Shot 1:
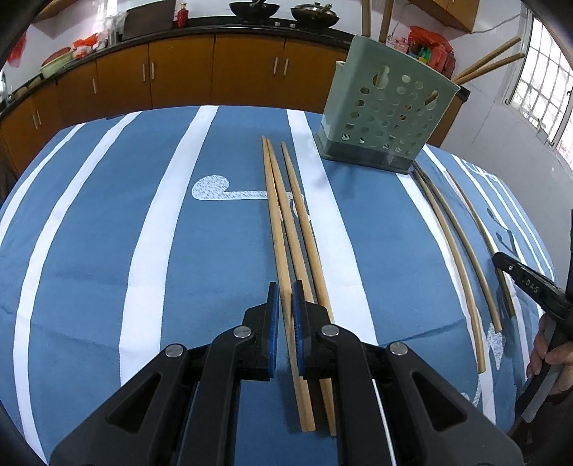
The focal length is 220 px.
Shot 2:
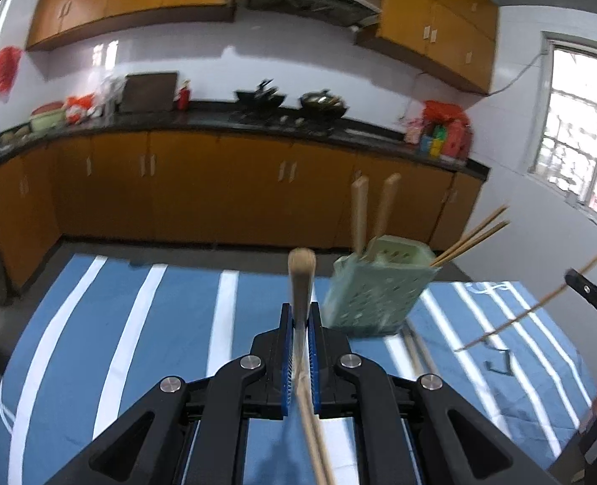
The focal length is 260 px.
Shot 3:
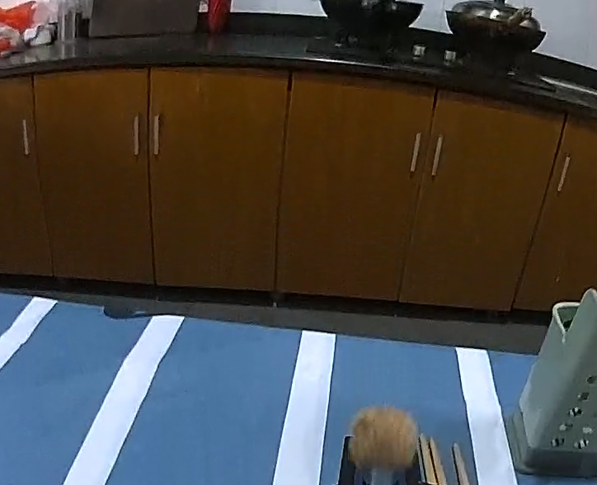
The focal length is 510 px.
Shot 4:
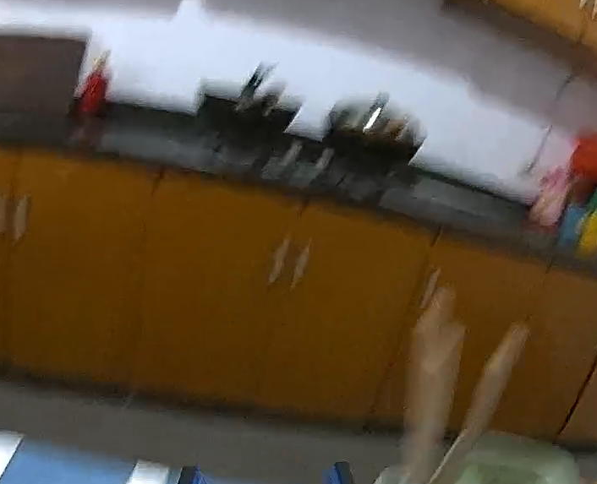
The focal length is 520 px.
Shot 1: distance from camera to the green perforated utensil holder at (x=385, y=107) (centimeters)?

Roughly 18.6cm from the viewpoint.

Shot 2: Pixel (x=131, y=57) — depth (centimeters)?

About 122.9cm.

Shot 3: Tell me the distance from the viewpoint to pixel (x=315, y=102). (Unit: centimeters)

It's about 132.5cm away.

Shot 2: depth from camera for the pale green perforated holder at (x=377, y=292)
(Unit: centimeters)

It's about 33.0cm away.

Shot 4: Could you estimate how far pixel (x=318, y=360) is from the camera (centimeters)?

152.5cm.

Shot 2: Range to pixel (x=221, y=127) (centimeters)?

I'd estimate 119.2cm.

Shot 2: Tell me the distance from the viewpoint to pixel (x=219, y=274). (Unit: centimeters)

I'd estimate 44.4cm.

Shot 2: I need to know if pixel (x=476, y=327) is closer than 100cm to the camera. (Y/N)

Y

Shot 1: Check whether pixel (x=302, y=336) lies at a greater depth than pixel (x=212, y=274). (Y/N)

N

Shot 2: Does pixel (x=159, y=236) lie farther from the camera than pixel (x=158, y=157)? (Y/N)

Y

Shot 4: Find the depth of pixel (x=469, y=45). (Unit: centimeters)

That's 189.6cm.

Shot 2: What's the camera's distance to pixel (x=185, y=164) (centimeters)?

The depth is 124.8cm.

